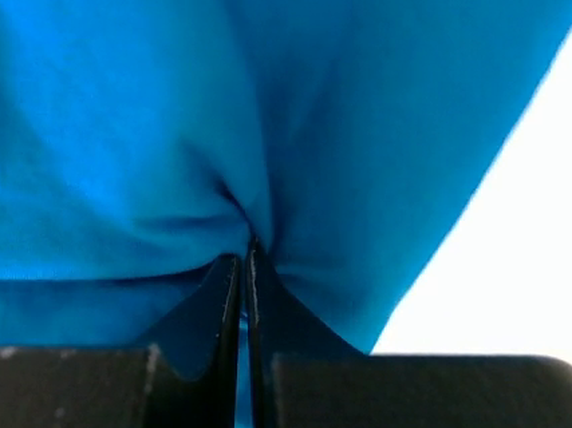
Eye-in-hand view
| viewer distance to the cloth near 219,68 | 0.123 m |
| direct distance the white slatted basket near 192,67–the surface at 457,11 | No white slatted basket in view |
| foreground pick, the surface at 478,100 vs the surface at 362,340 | The surface at 478,100 |
